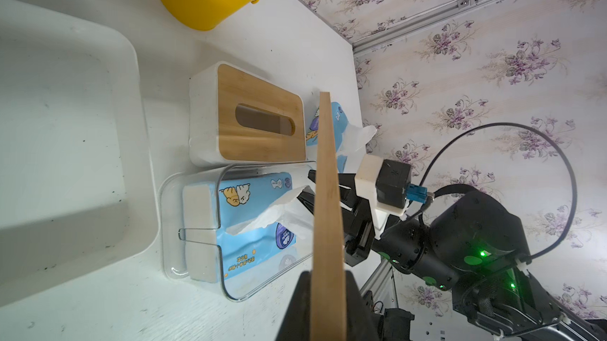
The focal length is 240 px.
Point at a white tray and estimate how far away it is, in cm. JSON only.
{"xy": [76, 216], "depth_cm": 21.0}
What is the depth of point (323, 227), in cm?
8.7
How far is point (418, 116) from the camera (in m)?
0.85
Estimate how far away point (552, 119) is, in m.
0.68
